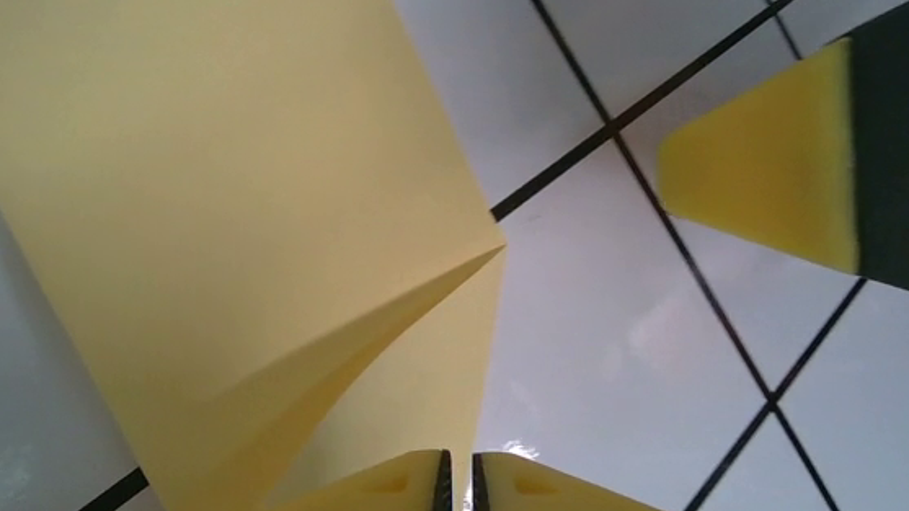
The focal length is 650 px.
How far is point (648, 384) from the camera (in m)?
0.18
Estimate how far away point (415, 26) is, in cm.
16.5
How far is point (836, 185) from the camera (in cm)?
9.5
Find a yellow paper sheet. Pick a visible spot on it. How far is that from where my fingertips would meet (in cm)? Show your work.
Where the fingertips would meet: at (463, 480), depth ≈ 9.4 cm
Yellow paper sheet: at (183, 87), depth ≈ 13.5 cm
Forward = object depth - fingertip depth = 13.5 - 9.4 = 4.1 cm
Right of the fingertips ≈ -5.8 cm
Down from the fingertips ≈ -6.7 cm
Distance = sqrt(forward^2 + right^2 + down^2) = sqrt(4.1^2 + (-5.8)^2 + (-6.7)^2) = 9.8 cm
